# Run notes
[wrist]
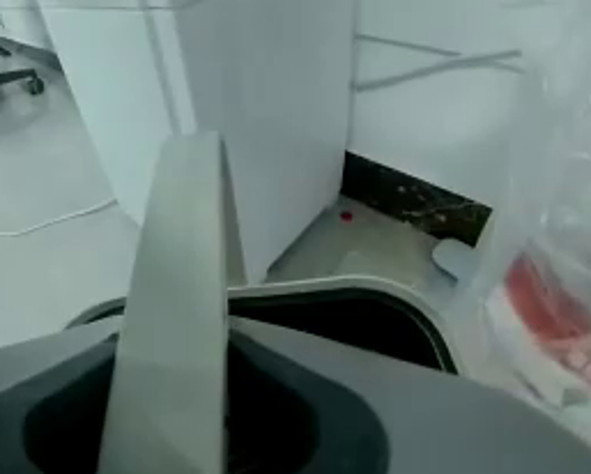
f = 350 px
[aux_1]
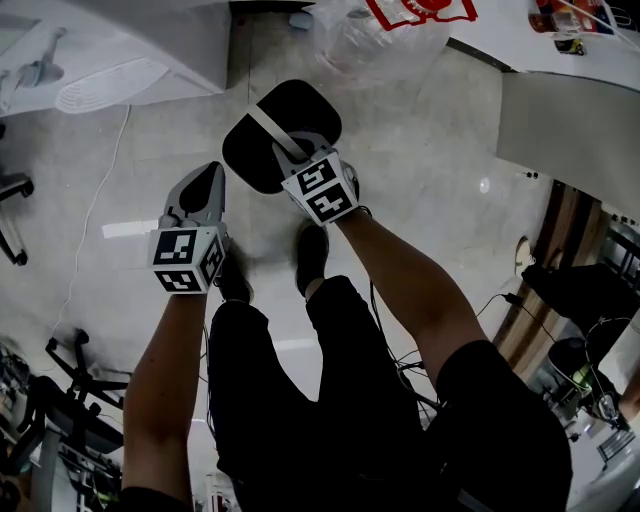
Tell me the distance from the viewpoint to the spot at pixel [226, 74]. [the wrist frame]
~10.2 inches
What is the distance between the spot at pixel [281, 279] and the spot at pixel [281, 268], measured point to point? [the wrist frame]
~0.8 inches
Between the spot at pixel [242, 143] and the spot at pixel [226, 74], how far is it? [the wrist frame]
~3.1 inches
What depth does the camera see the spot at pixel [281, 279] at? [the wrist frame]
~21.2 inches
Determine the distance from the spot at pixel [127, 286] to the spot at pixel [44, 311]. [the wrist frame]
~5.7 inches
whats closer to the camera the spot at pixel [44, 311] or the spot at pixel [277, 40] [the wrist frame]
The spot at pixel [277, 40]
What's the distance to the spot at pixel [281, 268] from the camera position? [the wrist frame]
~21.7 inches
